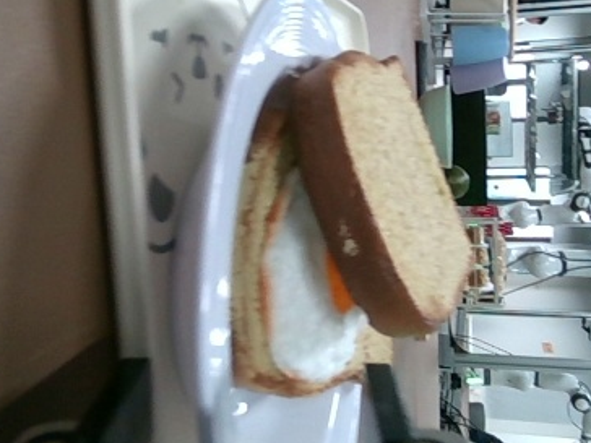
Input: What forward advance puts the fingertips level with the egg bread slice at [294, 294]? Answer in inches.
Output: Something like 2.2 inches.
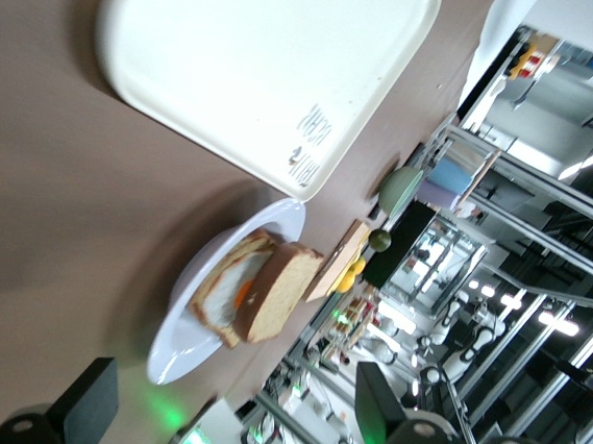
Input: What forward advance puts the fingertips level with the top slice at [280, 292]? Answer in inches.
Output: Something like 9.1 inches.
